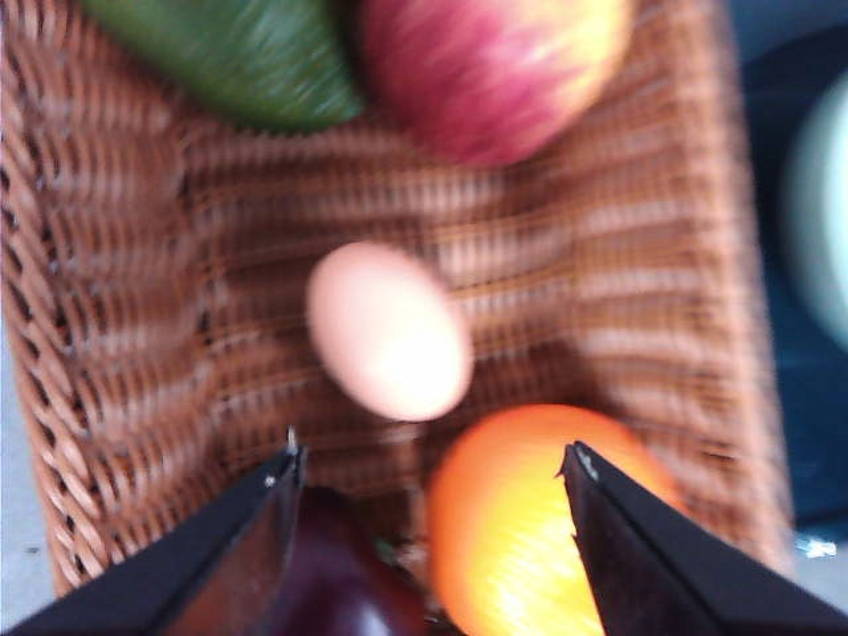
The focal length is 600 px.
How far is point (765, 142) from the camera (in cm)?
24.0
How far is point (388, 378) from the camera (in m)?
0.173
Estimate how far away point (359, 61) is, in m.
0.176
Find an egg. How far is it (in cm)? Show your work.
Position in the image: (387, 333)
Endpoints: (333, 252), (444, 414)
Size in pixels = sqrt((444 - 333)^2 + (414 - 252)^2) = 196 px
Actual size: about 5.9 cm
Distance from the camera = focal length * actual size / size in pixels = 600 * 5.9 / 196 = 18.1 cm
